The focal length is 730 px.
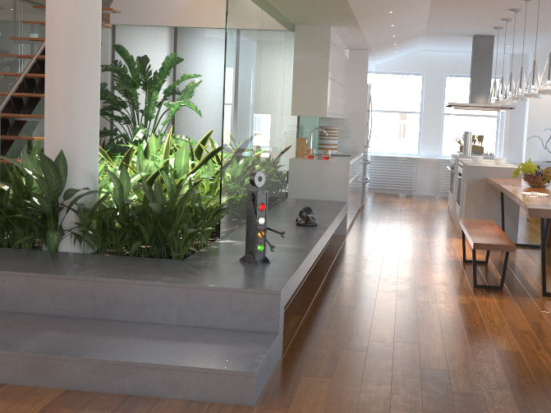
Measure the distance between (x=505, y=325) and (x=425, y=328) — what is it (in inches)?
21.7

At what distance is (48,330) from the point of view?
3705mm

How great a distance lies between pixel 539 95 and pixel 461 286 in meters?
1.91

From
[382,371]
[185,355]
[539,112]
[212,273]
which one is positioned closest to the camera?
[185,355]

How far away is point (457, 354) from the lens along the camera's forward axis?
13.1 feet

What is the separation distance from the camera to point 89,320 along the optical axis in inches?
153

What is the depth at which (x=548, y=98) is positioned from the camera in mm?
11750

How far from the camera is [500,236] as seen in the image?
5.79 metres

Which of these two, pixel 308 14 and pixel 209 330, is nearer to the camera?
pixel 209 330

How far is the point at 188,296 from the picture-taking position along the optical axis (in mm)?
3833

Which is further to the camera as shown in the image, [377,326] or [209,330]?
[377,326]

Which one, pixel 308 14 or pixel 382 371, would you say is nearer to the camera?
pixel 382 371

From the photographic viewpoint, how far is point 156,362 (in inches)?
129

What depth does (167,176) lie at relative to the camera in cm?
512

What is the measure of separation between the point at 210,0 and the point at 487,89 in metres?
4.01

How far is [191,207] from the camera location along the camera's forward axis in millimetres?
5011

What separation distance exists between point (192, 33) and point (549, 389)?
6.47m

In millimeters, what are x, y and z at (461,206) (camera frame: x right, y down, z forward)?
(2174, 1, 8370)

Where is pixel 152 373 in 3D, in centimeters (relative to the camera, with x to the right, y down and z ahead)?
(-54, 74, 327)

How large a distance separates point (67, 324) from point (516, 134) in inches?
401

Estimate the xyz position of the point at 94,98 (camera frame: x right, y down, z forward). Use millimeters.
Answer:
(-1122, -674, 4594)

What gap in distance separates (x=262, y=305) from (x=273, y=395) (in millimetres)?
558

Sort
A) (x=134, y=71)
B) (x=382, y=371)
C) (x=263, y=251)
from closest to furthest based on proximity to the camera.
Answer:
1. (x=382, y=371)
2. (x=263, y=251)
3. (x=134, y=71)
